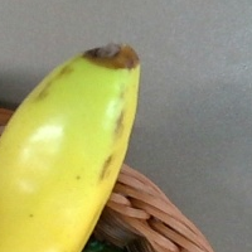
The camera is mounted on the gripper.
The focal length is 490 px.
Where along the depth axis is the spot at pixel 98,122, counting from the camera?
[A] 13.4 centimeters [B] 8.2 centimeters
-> A
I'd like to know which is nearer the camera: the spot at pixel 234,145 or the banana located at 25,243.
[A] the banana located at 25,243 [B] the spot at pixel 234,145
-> A
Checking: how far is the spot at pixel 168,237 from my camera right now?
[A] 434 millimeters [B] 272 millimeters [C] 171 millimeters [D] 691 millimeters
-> C
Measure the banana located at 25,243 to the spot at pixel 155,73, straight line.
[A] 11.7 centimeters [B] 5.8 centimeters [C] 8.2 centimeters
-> A
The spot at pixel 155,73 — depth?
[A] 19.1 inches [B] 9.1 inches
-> B
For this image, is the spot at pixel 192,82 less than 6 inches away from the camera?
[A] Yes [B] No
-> B
